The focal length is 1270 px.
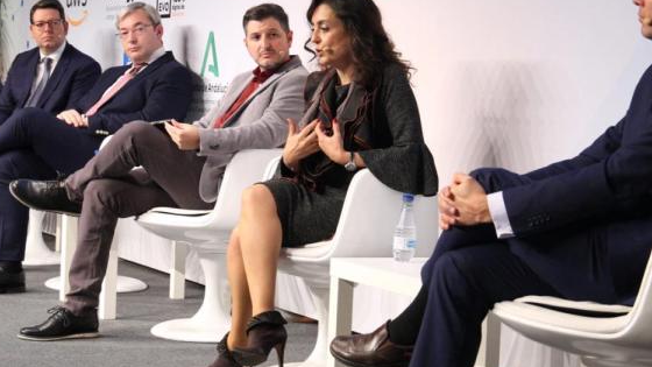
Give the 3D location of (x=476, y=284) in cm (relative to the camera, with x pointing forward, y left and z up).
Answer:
(278, -33, -22)

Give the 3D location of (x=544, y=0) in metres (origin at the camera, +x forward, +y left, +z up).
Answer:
(3.96, -0.68, 0.57)

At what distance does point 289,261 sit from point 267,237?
0.12m

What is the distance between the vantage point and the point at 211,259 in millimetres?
4713

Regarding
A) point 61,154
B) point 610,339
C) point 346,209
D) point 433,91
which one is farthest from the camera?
point 61,154

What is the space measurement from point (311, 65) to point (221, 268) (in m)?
0.92

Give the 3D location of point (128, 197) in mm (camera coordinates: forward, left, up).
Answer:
(4650, 724, -51)

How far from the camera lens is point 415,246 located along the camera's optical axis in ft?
12.0

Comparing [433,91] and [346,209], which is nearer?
[346,209]

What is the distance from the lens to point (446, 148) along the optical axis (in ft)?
14.6

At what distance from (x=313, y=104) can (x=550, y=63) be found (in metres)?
0.74

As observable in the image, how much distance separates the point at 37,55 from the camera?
20.9 feet

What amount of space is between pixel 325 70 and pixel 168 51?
1.76 m

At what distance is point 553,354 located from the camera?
12.7 ft

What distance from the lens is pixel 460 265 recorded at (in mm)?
2786

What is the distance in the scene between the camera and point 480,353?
12.4 ft

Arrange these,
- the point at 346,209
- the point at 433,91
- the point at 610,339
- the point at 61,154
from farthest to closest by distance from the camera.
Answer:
the point at 61,154, the point at 433,91, the point at 346,209, the point at 610,339

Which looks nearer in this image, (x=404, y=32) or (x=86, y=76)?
(x=404, y=32)

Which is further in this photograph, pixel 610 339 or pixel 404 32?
pixel 404 32

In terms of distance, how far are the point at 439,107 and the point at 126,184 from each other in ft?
3.88

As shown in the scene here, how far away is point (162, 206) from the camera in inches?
185

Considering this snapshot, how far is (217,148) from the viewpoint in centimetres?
446

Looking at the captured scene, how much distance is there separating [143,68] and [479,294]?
3.20m
